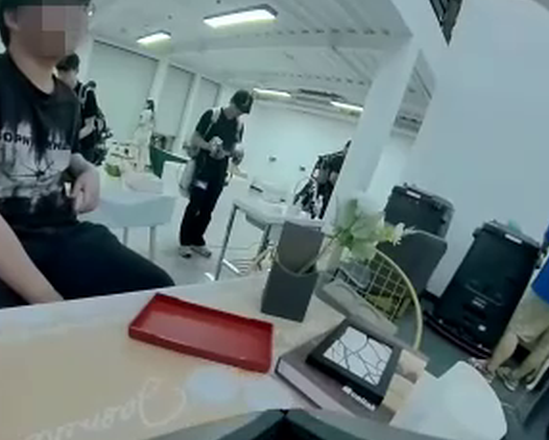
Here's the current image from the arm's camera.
[INFO] viewer distance to pixel (434, 58) (cm): 276
[INFO] range offset pixel (338, 112) behind pixel (505, 170) (cm): 260
[INFO] nearer of pixel (135, 75) and pixel (336, 377): pixel (336, 377)
[INFO] estimated depth of pixel (442, 54) (cm): 283
[INFO] pixel (344, 116) depth value (cm): 484
